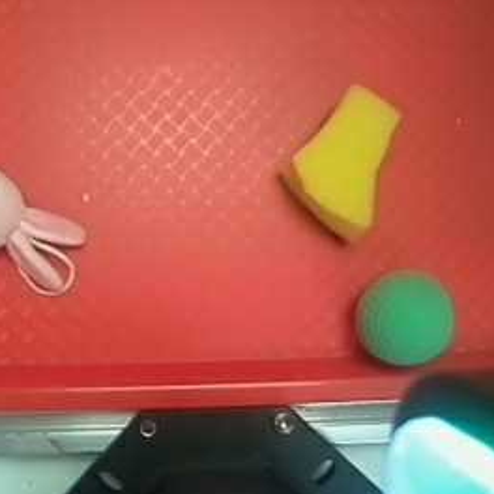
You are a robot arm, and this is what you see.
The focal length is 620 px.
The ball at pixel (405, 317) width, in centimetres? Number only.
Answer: 4.0
